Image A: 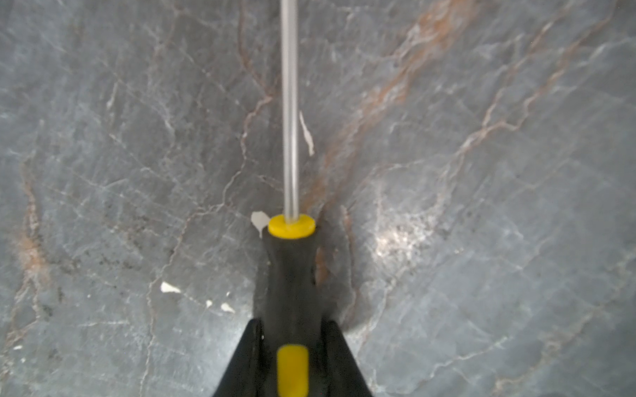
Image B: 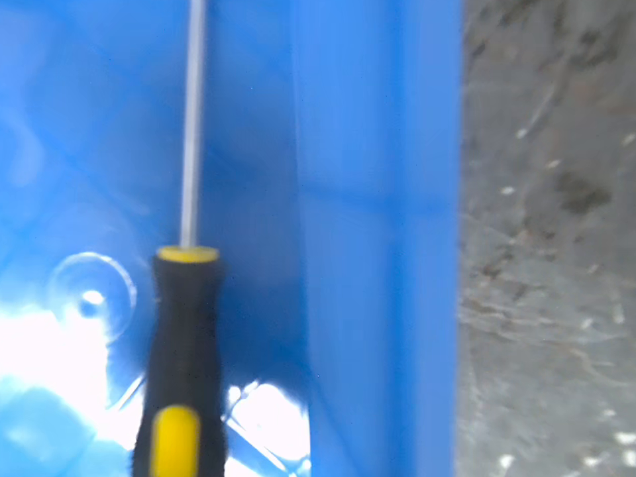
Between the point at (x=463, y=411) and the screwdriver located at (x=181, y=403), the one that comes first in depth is the screwdriver located at (x=181, y=403).
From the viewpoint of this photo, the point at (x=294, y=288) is 12 cm away.
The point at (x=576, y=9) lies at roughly 13 cm from the camera.
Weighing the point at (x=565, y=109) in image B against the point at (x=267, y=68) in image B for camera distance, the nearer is the point at (x=267, y=68) in image B.
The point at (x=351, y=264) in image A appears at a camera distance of 9 cm.
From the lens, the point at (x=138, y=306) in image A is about 9 cm away.
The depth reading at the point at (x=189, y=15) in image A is 6 cm.
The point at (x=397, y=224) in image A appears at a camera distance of 8 cm.
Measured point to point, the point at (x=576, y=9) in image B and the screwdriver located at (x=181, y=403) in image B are 13 cm apart.
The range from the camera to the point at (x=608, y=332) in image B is 15 cm.
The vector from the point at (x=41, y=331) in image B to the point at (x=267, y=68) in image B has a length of 9 cm.
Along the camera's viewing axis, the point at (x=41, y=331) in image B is 11 cm out.
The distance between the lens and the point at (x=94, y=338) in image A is 10 cm.
